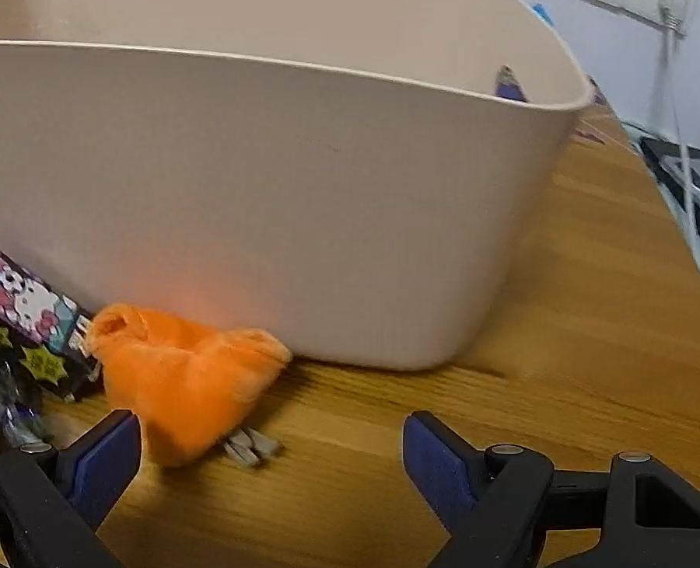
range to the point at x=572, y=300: 28.1 centimeters.
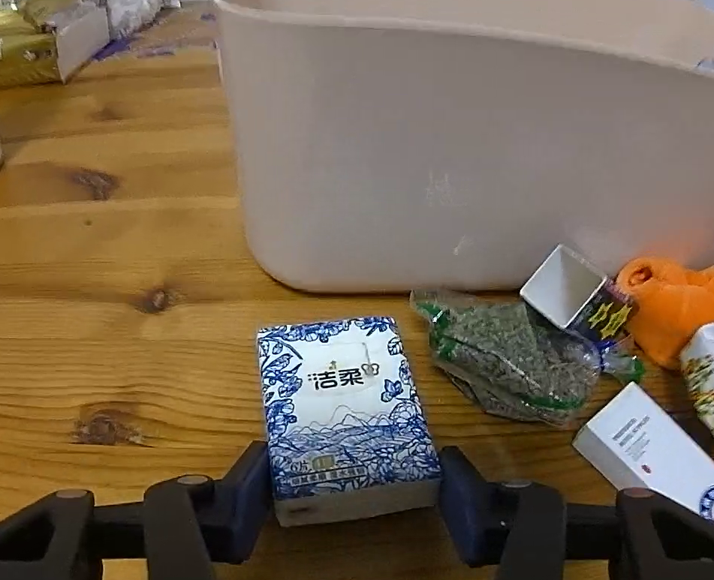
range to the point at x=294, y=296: 23.5 centimeters.
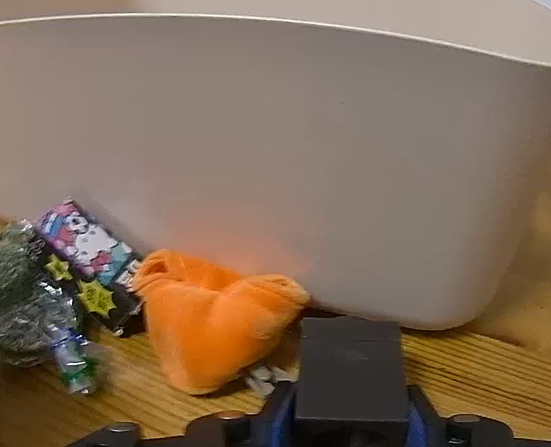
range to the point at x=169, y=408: 16.9 centimeters.
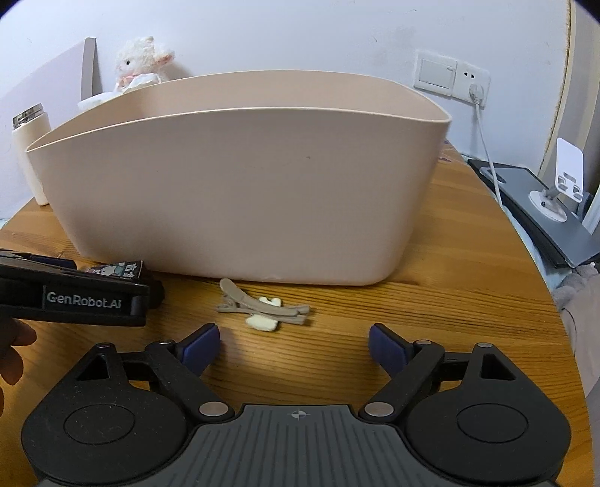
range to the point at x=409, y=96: 18.5 centimeters.
